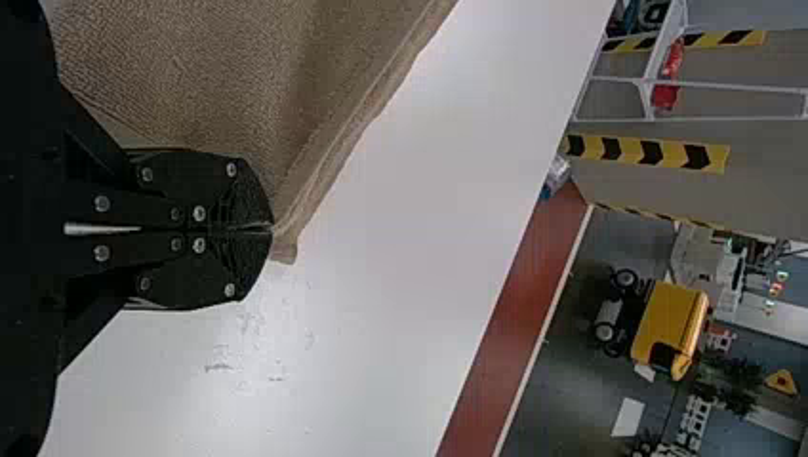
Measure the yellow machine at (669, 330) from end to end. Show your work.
Physical size: about 71.8 cm
Edge pixels: (656, 369), (684, 288)
Size in pixels = sqrt((684 - 656)^2 + (369 - 288)^2) = 86 px
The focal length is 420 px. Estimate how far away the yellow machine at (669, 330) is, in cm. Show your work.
Depth = focal length * physical size / size in pixels = 420 * 71.8 / 86 = 350.7 cm
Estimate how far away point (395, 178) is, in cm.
33.7
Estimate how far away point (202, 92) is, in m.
0.210
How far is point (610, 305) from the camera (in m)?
3.954
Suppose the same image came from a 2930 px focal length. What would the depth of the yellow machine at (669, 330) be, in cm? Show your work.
Depth = focal length * physical size / size in pixels = 2930 * 71.8 / 86 = 2446.2 cm
